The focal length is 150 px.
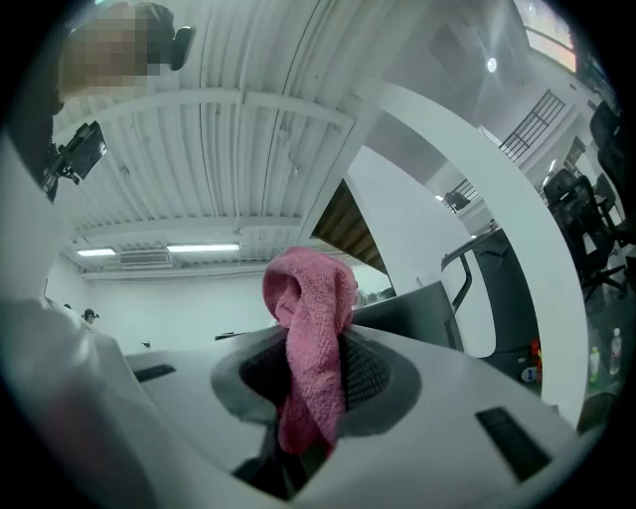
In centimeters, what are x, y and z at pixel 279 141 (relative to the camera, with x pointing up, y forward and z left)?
(118.8, 139.5, 38.0)

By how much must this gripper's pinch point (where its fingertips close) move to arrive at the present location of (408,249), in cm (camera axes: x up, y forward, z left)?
(7.3, 125.5, -95.2)

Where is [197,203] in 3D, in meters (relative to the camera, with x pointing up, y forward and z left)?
(0.671, 1.737, 1.650)

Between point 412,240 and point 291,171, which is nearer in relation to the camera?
point 412,240

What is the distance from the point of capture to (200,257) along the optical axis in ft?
9.629

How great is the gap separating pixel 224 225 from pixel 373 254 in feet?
8.982

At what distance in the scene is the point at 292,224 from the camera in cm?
252.3

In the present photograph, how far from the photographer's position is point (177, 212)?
173.2cm

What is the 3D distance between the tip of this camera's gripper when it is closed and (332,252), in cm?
364.0

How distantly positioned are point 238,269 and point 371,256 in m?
2.852

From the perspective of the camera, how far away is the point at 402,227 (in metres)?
1.523

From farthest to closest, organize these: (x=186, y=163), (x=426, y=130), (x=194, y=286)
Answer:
(x=194, y=286)
(x=186, y=163)
(x=426, y=130)

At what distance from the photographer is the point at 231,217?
2188 millimetres

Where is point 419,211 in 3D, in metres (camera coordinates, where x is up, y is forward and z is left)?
(0.617, 2.006, -1.627)

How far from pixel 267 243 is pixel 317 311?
3.233 meters

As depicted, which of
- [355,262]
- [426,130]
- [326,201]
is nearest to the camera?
[426,130]

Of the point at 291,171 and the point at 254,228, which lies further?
the point at 254,228

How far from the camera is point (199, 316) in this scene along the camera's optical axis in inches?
101.55

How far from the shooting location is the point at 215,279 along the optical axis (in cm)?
307.2

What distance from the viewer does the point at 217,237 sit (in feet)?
8.109

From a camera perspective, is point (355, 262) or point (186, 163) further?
point (355, 262)

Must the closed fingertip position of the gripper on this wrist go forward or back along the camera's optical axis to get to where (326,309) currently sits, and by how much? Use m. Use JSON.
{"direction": "back", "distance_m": 0.030}

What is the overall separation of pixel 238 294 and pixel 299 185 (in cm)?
270.9

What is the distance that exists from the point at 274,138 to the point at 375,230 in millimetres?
1411

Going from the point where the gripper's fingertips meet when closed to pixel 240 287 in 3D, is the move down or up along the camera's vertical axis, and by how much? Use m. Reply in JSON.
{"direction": "down", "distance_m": 0.806}

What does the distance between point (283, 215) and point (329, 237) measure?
3.329 ft

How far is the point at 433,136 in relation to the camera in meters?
0.556
